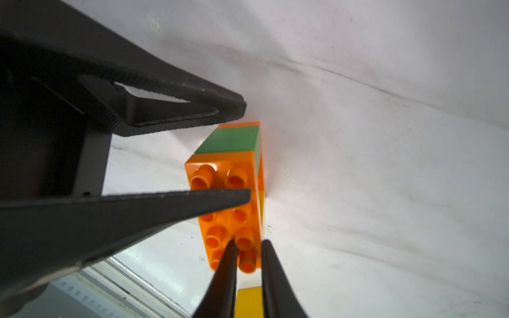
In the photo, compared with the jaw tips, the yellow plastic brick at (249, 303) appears lower.
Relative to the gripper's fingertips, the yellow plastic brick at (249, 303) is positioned 0.0 cm to the right, 13.1 cm down and 4.0 cm forward.
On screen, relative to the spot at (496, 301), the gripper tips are higher.
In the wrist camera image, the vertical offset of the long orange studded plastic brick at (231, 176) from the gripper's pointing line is 4.6 cm up.
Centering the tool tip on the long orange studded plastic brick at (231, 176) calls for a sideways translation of 0.8 cm to the left.
